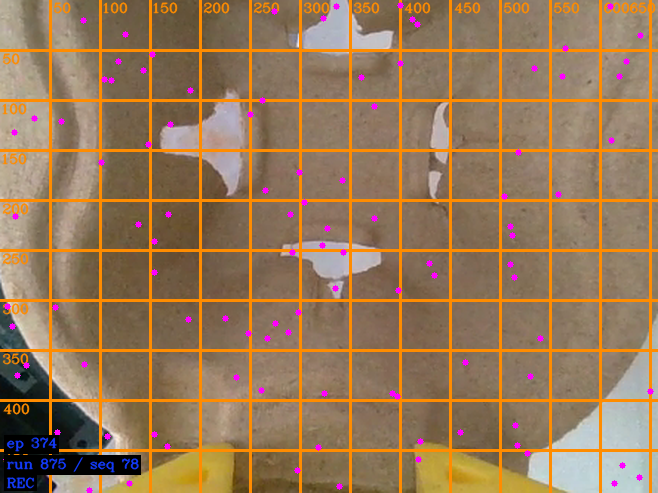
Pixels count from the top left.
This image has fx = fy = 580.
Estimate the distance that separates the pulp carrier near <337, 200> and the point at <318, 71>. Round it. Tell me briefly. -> I get 3cm.
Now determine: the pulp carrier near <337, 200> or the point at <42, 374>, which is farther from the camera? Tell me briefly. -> The point at <42, 374>.
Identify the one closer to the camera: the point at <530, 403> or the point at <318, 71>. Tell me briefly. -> The point at <530, 403> is in front.
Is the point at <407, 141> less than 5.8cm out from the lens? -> Nope
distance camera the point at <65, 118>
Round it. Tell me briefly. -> Somewhere near 8cm.
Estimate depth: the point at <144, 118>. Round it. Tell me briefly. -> 10cm or so.
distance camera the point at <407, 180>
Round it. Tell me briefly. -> The point at <407, 180> sits about 12cm away.
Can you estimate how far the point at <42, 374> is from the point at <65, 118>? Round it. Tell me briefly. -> They're about 11cm apart.
